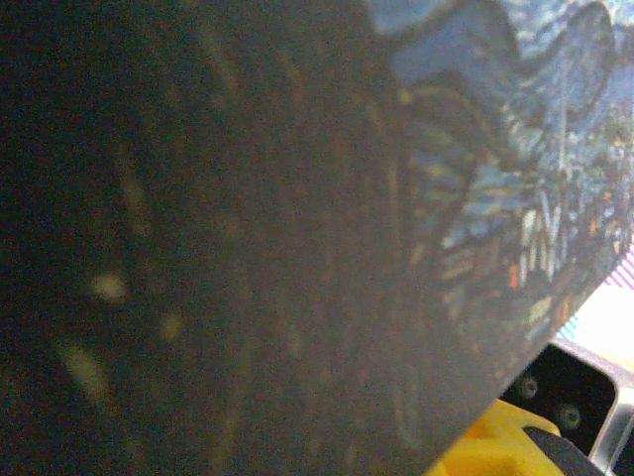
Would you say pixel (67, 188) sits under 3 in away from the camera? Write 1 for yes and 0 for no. 1
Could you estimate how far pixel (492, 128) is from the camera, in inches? Roughly 2.0 in.
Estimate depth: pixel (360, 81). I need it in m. The depth is 0.042 m.
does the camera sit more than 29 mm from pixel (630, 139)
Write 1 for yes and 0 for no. 1
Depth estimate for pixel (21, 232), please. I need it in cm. I'd say 2.9 cm.
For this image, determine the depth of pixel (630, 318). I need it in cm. The camera is 49.4 cm from pixel (630, 318).
